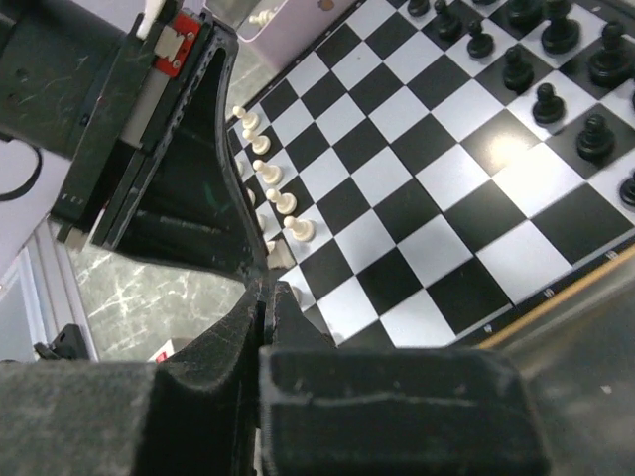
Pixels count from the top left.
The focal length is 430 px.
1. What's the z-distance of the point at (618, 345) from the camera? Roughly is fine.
~8 in
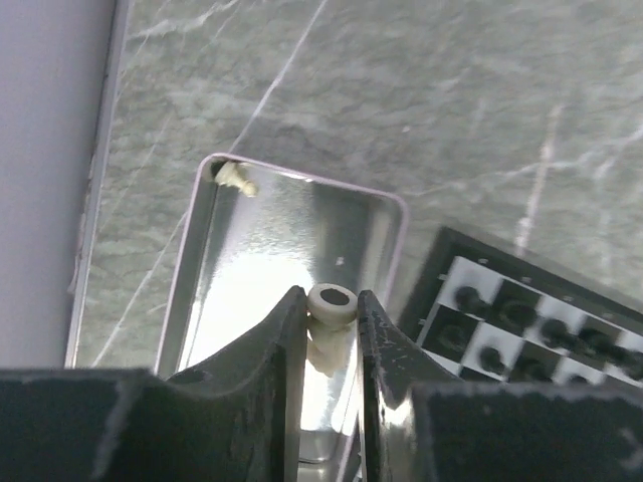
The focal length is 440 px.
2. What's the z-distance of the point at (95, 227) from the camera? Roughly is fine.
~11 in
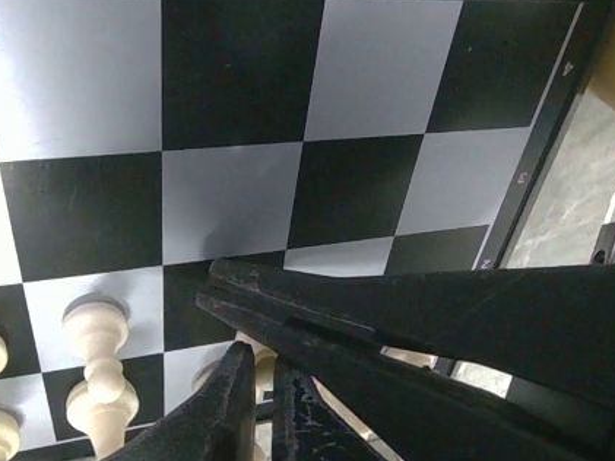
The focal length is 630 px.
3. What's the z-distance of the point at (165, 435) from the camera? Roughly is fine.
~3 in
